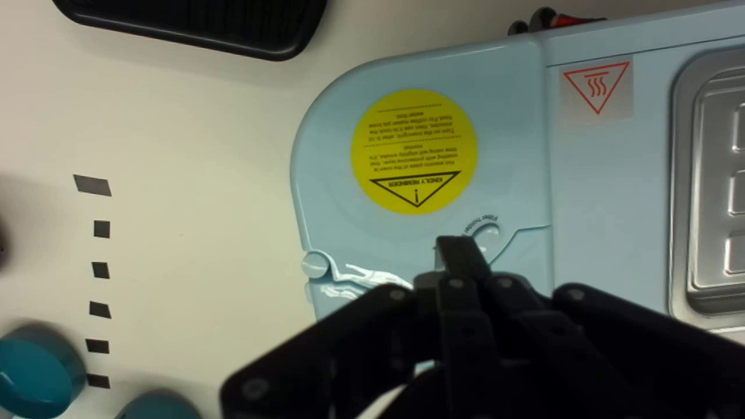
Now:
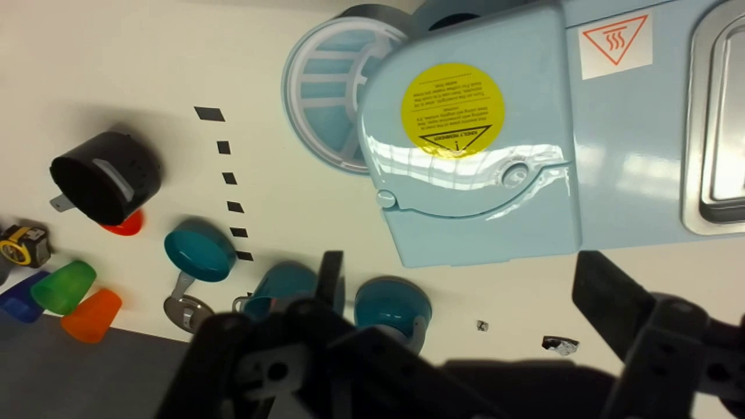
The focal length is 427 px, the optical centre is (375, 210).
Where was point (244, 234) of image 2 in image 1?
[105, 348]
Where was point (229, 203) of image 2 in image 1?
[92, 305]
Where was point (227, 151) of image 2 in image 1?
[105, 234]
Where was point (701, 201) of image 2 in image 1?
[686, 287]
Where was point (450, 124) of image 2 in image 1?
[410, 167]
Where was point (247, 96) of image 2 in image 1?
[147, 168]
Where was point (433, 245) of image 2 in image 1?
hidden
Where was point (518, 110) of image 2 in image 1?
[492, 156]
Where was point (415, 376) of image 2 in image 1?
on the gripper
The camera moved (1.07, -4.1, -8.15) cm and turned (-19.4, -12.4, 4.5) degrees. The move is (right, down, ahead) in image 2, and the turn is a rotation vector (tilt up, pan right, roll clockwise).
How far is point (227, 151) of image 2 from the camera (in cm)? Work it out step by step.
Same point in image 1: (105, 234)
Lens distortion: small
Corrected for the turn = (105, 234) rotated by (19.4, 12.4, -4.5) degrees = (212, 107)
Parallax in y = 107 - 151 = -44 px
Pixels from centre = 107 - 210 = -103 px
Depth = (focal length * move down - pixels from centre * move ahead) / parallax = (427 * (-4.1) - (-103) * (-8.15)) / (-44) = (-1750.7 - 839.45) / (-44) = -2590.15 / (-44) = 58.9 cm
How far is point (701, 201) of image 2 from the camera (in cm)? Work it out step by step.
Same point in image 1: (686, 287)
Lens distortion: small
Corrected for the turn = (686, 287) rotated by (19.4, 12.4, -4.5) degrees = (860, 107)
Parallax in x = 860 - 701 = 159 px
Pixels from centre = 860 - 375 = 485 px
Depth = (focal length * move right - pixels from centre * move ahead) / parallax = (427 * 1.07 - 485 * (-8.15)) / 159 = (456.89 - (-3952.75)) / 159 = 4409.64 / 159 = 27.7 cm
